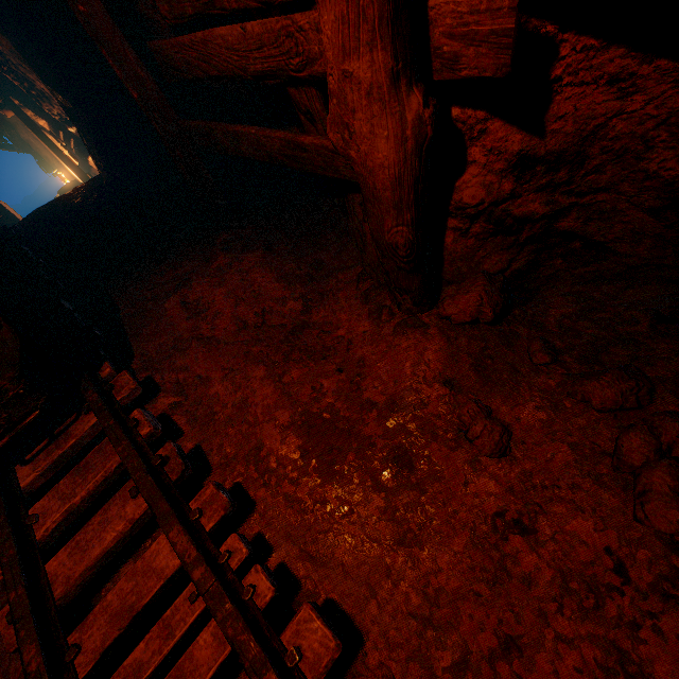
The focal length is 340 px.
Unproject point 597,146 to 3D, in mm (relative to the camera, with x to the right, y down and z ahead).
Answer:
(1130, -842, 1485)

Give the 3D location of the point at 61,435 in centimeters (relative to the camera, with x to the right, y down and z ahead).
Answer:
(-186, 64, 227)

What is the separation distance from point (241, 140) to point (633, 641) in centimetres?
334

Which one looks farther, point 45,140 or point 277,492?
point 45,140

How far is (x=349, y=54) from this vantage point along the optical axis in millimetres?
1135

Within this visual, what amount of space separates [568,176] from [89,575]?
308 centimetres

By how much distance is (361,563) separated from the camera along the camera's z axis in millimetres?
1595

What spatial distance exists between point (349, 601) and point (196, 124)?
3420mm

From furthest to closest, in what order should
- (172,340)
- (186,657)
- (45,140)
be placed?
(45,140) > (172,340) > (186,657)

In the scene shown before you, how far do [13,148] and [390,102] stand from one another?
60.8 feet

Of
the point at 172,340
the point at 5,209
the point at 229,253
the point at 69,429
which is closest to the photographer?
the point at 69,429

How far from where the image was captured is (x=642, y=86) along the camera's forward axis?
1263 mm

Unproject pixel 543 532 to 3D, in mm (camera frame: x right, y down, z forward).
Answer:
(880, 830, 1463)

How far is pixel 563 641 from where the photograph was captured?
127 centimetres

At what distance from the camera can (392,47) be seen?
110 cm

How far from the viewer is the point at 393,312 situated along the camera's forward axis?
2.22m

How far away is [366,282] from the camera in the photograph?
98.3 inches

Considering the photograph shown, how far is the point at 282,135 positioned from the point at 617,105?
1.70 metres

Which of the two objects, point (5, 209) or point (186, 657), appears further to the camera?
point (5, 209)

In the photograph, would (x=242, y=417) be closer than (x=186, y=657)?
No

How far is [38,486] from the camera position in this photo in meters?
2.19

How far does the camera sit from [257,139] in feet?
7.70

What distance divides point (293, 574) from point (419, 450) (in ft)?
2.86
